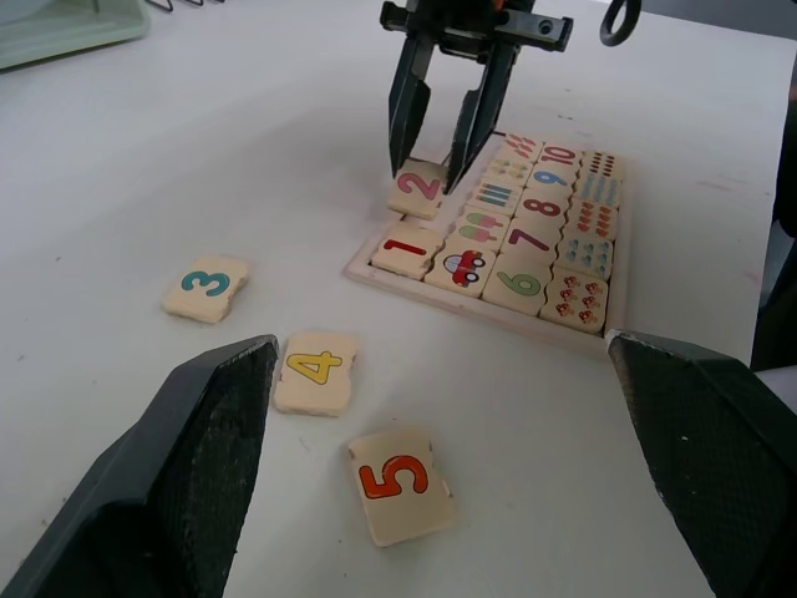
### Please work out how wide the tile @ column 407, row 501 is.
~1.0 inches

